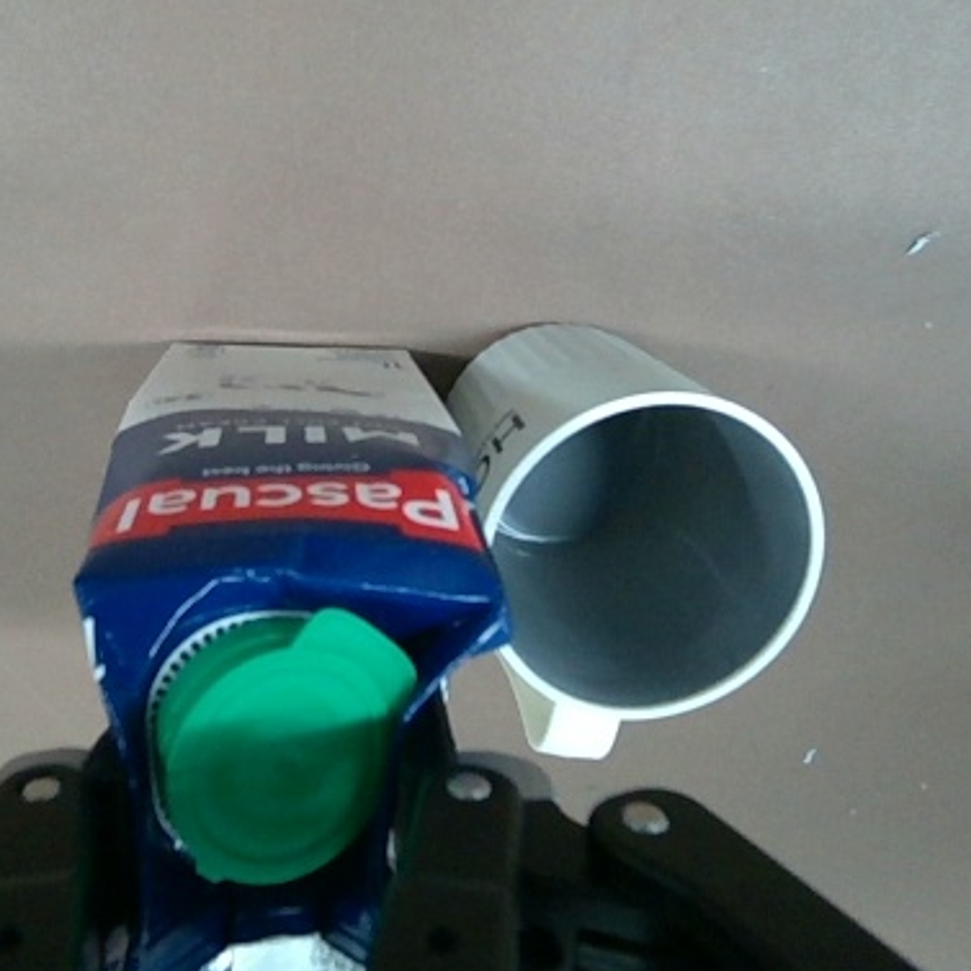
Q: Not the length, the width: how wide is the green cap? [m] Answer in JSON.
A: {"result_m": 0.030}
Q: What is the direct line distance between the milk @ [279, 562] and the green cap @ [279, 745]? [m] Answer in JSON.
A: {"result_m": 0.023}
